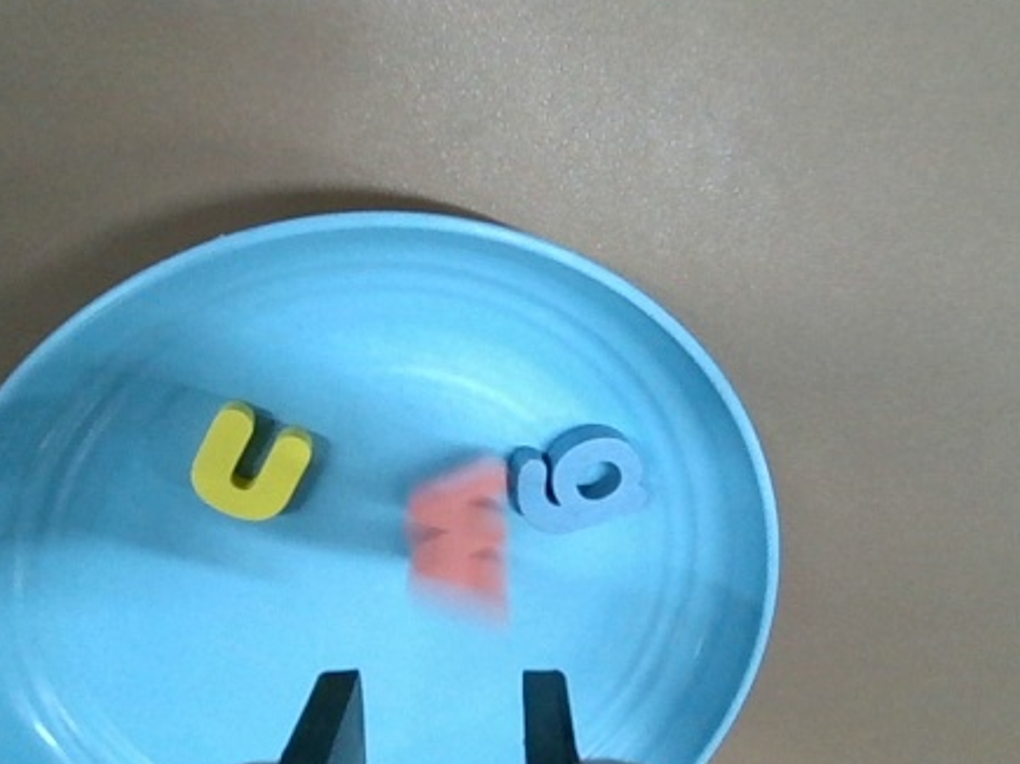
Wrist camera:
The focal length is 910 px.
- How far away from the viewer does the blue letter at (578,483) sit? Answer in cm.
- 22.8 cm
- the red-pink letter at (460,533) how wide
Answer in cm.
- 2.4 cm
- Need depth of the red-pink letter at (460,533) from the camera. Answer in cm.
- 22.9 cm
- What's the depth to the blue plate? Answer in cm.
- 20.5 cm
